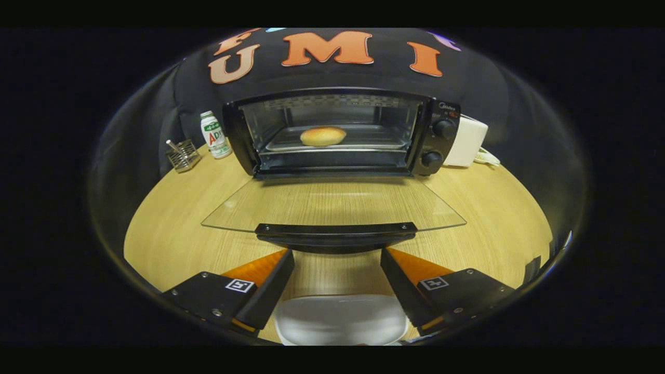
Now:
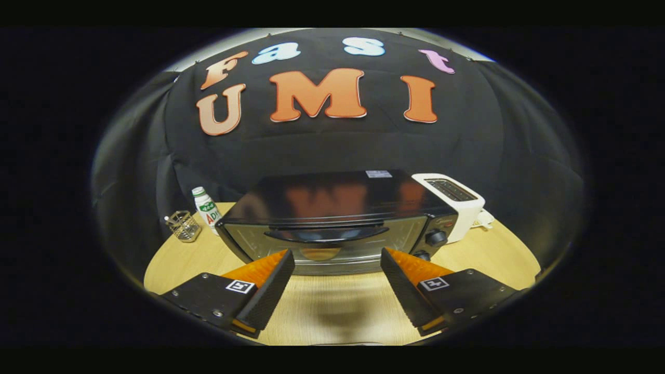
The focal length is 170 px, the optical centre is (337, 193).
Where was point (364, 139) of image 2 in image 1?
[371, 82]
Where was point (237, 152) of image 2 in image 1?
[246, 95]
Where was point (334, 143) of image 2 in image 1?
[342, 84]
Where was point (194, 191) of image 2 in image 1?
[204, 120]
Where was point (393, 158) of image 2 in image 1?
hidden
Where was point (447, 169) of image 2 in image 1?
hidden
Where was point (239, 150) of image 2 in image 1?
[247, 93]
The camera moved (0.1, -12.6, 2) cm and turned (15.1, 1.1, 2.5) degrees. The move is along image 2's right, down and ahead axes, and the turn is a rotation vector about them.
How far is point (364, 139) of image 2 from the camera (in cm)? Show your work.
In image 1: (371, 82)
Lens distortion: too large to triangulate
Depth by eye: about 65.7 cm
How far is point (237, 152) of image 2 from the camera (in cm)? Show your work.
In image 1: (246, 95)
Lens distortion: too large to triangulate
Depth by eye: about 67.8 cm
